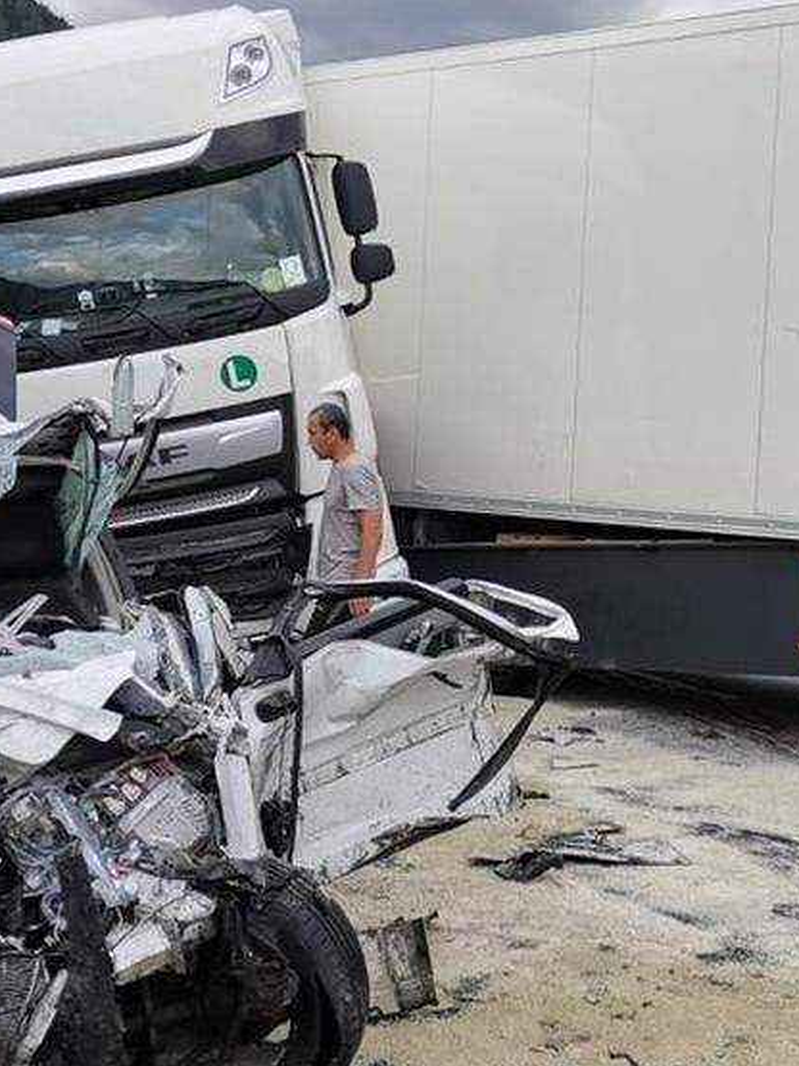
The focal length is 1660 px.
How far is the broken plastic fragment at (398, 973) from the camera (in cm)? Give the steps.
Edges: (391, 920), (407, 1014)
Physical span ≈ 26.8 cm
Span in the image = sqrt((407 - 391)^2 + (1014 - 920)^2) = 95 px
Depth = focal length * physical span / span in the image = 1660 * 26.8 / 95 = 468.3 cm
